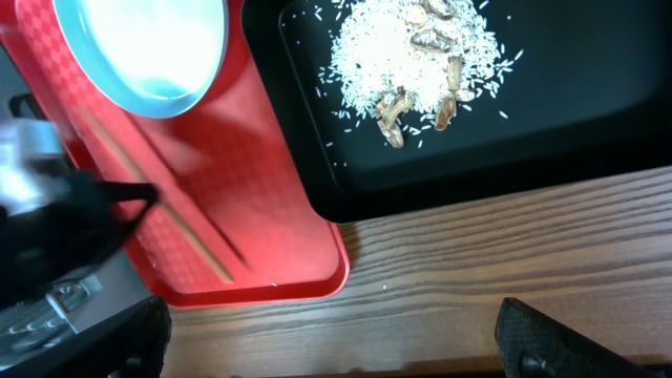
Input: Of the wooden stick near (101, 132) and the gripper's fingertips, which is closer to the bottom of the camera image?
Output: the gripper's fingertips
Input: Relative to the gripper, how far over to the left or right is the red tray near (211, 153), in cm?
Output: left by 12.5cm
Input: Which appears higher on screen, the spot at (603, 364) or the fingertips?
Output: the fingertips
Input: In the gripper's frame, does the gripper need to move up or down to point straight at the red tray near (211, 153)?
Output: down
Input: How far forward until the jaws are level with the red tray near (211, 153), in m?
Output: 0.256m
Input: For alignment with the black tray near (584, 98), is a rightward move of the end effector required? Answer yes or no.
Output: yes
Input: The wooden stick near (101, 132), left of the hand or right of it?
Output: left
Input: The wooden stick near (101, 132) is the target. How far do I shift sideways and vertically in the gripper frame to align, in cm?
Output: left by 26.7cm; down by 3.1cm
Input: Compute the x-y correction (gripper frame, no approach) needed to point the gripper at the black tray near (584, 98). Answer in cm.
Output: right by 16.8cm; up by 3.2cm
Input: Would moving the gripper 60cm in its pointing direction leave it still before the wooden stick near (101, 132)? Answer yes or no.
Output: no
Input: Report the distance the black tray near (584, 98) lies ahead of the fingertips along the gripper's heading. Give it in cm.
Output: 16.1cm
